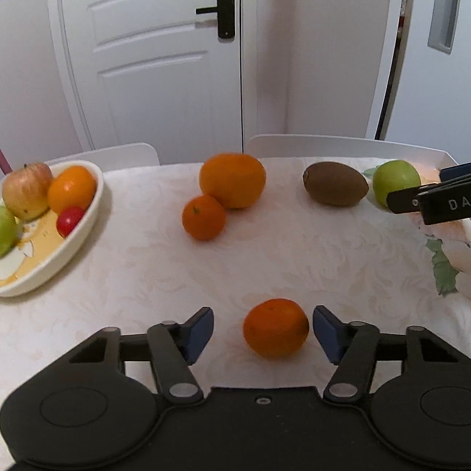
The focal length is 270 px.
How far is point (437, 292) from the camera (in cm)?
19.5
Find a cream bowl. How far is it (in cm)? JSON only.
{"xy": [86, 232], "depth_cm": 20.7}
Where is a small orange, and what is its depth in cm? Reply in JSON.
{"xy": [275, 328], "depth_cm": 14.7}
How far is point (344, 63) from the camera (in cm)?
38.2
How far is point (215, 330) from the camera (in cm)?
17.6
